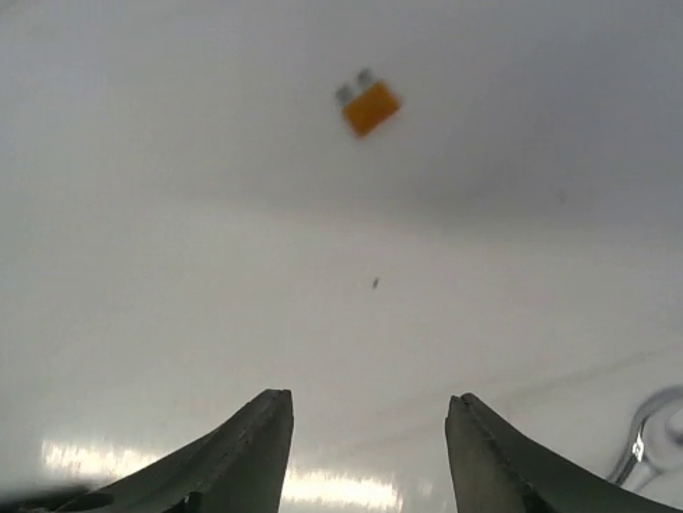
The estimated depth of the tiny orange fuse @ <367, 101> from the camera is 20 centimeters.
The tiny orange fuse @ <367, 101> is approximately 2 centimeters in width.
